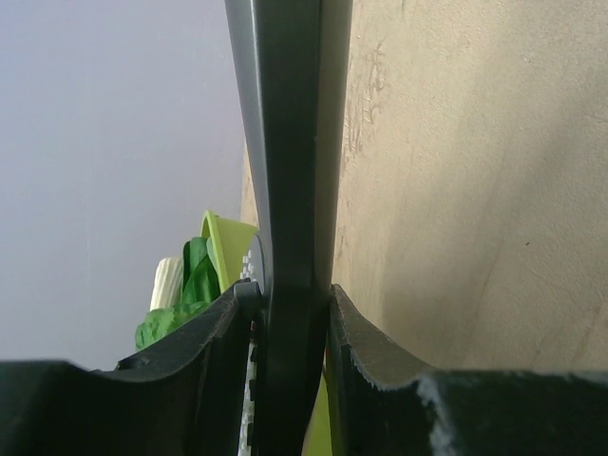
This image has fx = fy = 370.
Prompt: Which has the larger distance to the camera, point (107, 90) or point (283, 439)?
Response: Point (107, 90).

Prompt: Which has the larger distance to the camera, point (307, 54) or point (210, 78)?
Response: Point (210, 78).

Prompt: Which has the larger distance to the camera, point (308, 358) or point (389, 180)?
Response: Point (389, 180).

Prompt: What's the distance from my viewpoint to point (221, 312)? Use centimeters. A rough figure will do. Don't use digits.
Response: Eleven centimetres.

